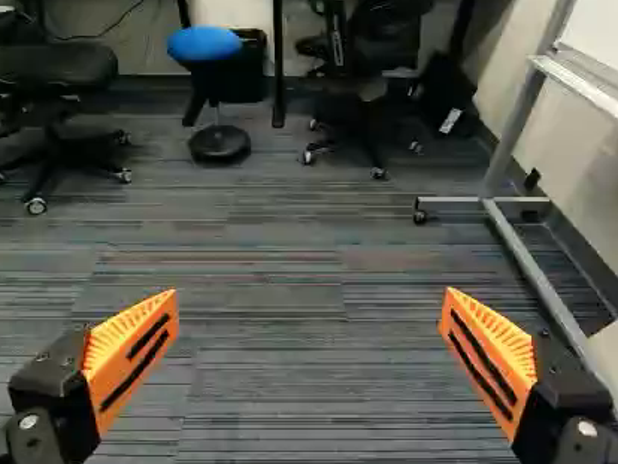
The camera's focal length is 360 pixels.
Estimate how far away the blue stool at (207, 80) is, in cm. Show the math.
True span ≈ 59.4 cm
Edge pixels: (204, 28), (213, 162)
Span in the image = √((213 − 204)² + (162 − 28)²) = 134 px
Depth = focal length × true span ÷ span in the image = 360 × 59.4 ÷ 134 = 159.6 cm
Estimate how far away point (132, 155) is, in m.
1.895
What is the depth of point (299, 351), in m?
1.064
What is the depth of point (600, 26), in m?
0.896
